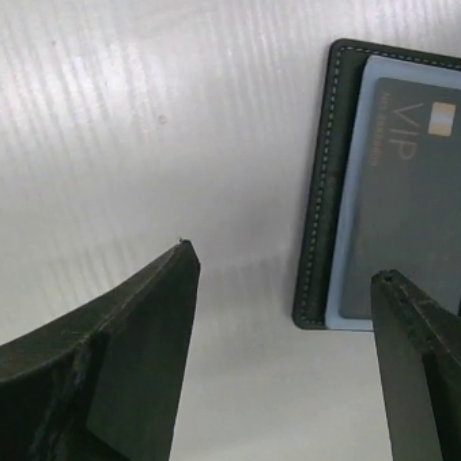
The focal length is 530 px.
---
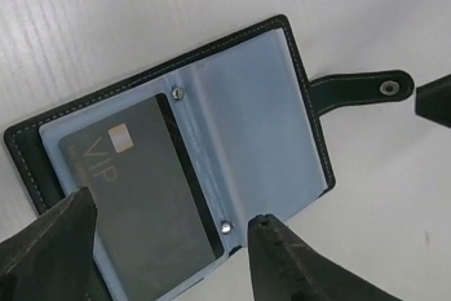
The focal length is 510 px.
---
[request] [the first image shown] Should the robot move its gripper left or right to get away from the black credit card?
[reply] left
